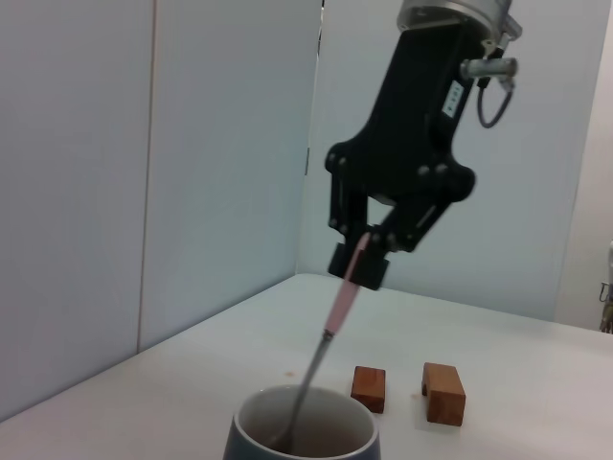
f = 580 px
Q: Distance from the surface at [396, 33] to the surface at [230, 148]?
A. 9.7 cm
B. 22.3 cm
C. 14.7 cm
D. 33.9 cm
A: D.
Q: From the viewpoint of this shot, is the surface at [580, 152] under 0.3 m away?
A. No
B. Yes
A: A.
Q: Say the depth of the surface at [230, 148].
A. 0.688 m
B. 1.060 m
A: A.
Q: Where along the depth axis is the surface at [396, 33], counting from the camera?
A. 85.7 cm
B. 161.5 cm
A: A.
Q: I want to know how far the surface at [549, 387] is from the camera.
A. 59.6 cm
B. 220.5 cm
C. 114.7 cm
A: A.
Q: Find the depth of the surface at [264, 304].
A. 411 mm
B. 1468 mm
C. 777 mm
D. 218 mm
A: C.
